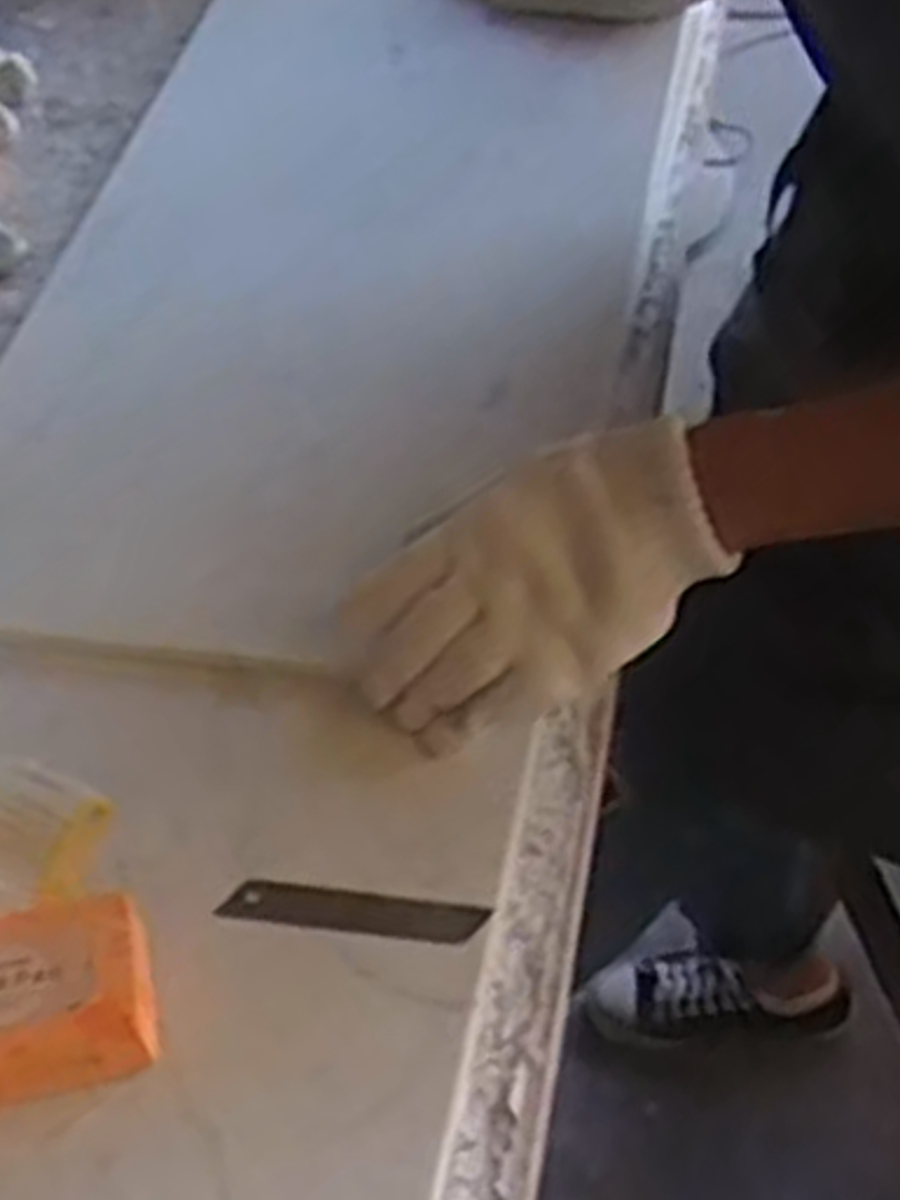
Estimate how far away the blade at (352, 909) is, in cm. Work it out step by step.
Endpoints: (226, 898), (482, 927)
Actual size: about 9.7 cm
Apparent size = sqrt((482 - 226)^2 + (927 - 898)^2) = 258 px
Focal length: about 1600 px
Distance from the camera = focal length * actual size / apparent size = 1600 * 9.7 / 258 = 60.2 cm
